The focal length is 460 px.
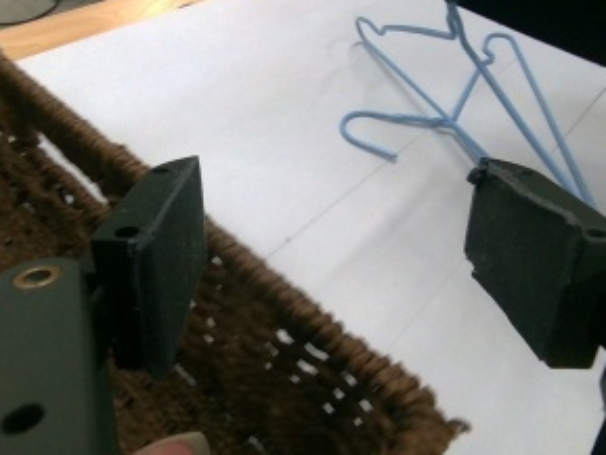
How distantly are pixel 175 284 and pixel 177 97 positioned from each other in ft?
1.075

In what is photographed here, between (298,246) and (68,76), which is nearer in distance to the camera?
(298,246)

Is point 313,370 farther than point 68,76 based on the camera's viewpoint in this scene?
No

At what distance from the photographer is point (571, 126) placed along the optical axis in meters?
0.420

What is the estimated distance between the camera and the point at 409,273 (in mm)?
290

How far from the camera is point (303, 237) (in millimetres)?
299

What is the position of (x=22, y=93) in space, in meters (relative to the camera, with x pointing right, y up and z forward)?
(-0.121, 0.058, 0.197)

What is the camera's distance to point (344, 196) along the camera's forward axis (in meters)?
0.329

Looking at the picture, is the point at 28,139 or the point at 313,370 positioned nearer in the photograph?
the point at 313,370

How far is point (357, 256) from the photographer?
0.294 meters

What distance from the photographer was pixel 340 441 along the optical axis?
146mm

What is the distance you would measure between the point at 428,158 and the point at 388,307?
150 mm

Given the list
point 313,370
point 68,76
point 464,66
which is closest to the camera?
point 313,370

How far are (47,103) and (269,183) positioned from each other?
0.164 metres

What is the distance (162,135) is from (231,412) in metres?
0.220

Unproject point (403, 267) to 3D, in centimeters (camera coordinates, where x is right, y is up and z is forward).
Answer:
(6.5, -2.6, 29.3)

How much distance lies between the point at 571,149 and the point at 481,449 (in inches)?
11.45

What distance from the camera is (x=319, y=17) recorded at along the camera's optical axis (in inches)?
20.11

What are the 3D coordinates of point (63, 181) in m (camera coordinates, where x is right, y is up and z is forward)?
(-0.119, 0.023, 0.228)

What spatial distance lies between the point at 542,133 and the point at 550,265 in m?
0.379

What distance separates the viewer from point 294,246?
294mm

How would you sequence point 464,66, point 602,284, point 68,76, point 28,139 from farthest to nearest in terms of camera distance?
point 464,66 → point 68,76 → point 28,139 → point 602,284

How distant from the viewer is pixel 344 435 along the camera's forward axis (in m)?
0.142
